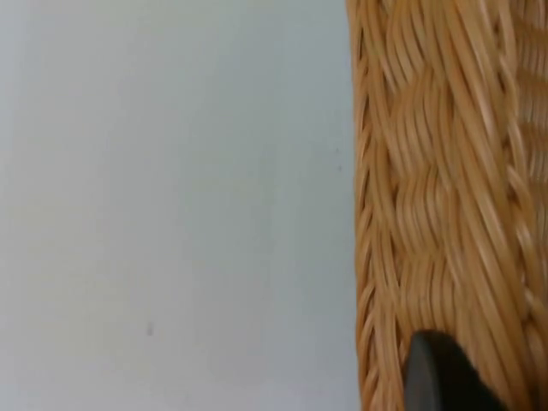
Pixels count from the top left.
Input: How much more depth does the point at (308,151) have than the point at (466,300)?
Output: 21.5 centimeters
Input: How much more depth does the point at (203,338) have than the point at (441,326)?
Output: 15.6 centimeters
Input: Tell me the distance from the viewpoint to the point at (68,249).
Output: 23.6 centimeters
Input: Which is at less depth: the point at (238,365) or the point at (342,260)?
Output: the point at (238,365)
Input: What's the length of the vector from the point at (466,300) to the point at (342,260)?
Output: 21.7 centimeters
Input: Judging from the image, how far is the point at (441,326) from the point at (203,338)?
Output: 17.6 centimeters
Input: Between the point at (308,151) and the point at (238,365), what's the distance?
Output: 13.0 centimeters
